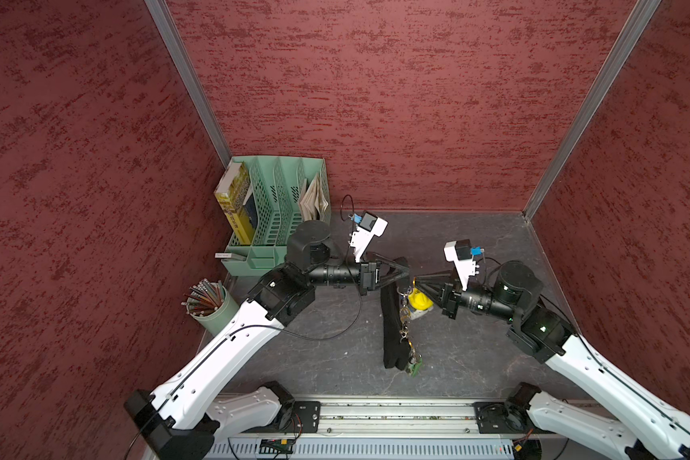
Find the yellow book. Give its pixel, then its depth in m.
(230, 193), 0.922 m
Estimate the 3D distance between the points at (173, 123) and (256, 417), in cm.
77.3
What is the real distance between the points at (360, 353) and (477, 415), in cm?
35.3
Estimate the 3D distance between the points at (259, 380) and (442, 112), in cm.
97.2
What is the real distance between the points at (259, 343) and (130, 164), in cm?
54.1
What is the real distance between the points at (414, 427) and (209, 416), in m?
0.50
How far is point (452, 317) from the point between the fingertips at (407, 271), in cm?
12.4
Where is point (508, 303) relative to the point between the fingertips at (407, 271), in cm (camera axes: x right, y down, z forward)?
17.2, 5.1, -5.7
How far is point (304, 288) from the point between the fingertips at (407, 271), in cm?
19.7
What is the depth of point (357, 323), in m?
0.92
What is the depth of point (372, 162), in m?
1.08
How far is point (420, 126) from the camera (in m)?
0.96
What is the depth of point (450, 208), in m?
1.26
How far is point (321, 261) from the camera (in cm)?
49.2
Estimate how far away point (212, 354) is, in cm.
41.8
